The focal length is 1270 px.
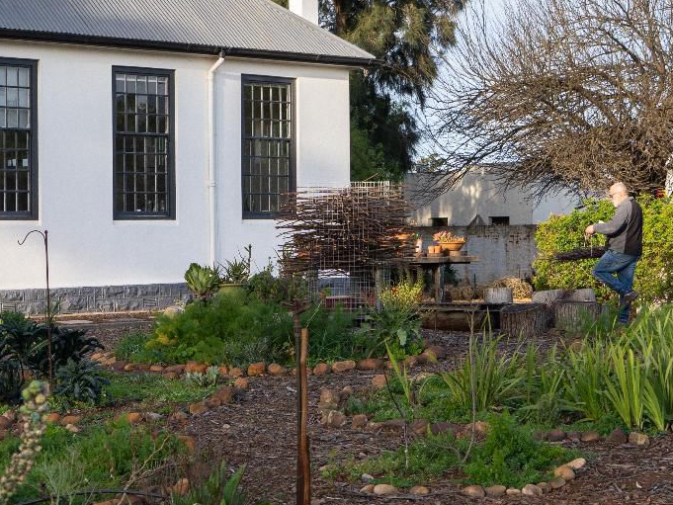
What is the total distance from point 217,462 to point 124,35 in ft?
42.8

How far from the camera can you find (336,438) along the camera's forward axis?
6.79 meters

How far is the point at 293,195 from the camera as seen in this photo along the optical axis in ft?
62.5

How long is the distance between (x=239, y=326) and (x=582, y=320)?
2.81 meters

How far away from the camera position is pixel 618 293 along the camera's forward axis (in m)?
12.5

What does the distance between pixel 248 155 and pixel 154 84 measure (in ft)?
6.25

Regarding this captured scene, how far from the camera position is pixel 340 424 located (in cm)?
714

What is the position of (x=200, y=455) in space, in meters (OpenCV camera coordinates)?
(-0.58, 0.85, 5.34)

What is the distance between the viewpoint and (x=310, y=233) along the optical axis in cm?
1724

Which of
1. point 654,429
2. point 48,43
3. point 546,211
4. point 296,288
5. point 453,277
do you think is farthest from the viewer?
point 546,211

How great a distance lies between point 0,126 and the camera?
1666 cm

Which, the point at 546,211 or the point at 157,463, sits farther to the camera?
the point at 546,211

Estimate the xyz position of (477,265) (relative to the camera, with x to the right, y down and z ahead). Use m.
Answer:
(2.77, 0.25, 25.16)

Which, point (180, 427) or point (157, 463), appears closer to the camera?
point (157, 463)

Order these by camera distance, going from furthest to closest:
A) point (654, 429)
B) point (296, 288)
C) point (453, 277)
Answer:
point (453, 277) > point (296, 288) > point (654, 429)

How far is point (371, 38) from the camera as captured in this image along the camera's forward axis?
96.5ft

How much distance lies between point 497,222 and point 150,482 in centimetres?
2231

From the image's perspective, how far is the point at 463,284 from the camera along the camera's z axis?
69.1 ft

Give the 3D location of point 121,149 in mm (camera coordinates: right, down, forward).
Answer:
(-3044, -1451, 17764)

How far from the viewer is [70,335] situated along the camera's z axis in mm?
7976

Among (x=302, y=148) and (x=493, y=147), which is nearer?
(x=302, y=148)

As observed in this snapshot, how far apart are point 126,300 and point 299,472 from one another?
44.1 feet

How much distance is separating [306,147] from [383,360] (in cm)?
1008
